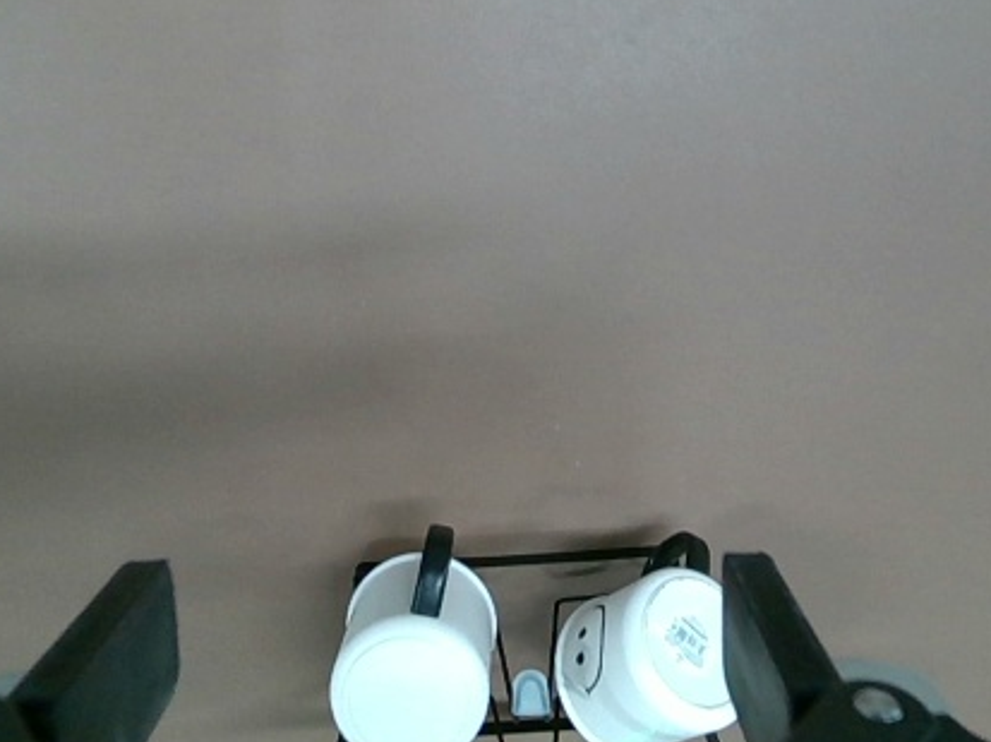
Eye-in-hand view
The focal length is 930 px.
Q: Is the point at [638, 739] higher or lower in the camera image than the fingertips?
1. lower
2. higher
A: 1
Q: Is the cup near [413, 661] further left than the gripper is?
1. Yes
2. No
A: 1
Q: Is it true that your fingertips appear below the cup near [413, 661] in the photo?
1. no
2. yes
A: 1
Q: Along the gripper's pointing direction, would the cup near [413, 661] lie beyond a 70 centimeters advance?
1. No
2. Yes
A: 1
